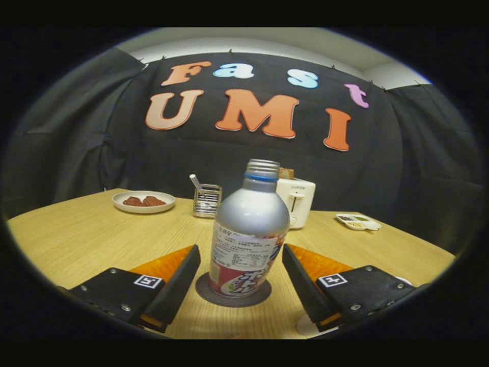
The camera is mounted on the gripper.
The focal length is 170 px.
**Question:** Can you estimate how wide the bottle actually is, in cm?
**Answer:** 6.5 centimetres

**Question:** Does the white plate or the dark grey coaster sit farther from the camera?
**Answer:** the white plate

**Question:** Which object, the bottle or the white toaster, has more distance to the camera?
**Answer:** the white toaster

